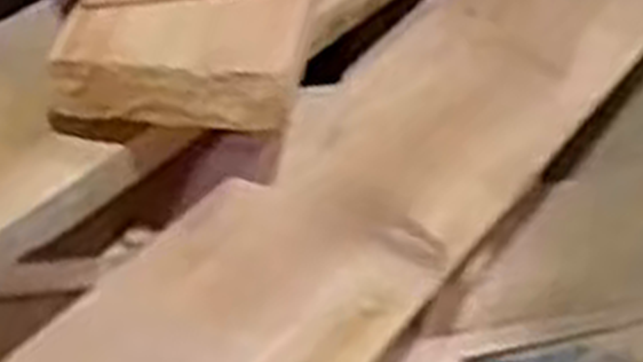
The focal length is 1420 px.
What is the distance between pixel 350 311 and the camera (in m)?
0.41

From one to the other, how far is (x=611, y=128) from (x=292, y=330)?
0.33 metres

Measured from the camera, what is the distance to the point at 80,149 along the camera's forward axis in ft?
1.34

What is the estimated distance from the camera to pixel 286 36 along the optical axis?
1.342ft

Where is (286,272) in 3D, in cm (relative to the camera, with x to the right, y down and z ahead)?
(-1.0, 2.6, 40.9)

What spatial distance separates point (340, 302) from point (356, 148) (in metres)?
0.06

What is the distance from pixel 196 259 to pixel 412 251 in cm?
7.6

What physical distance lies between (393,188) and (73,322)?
124mm

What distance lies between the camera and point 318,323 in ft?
1.32

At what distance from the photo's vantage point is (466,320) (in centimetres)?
57.2

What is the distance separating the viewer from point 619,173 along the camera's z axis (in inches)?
25.43

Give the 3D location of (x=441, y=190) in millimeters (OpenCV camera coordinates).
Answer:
(39, 3, 462)

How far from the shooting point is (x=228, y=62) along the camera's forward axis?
0.40 m

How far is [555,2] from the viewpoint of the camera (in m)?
0.56

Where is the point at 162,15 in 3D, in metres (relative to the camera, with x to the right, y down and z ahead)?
(-0.046, -0.048, 0.413)

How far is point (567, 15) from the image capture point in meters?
0.56
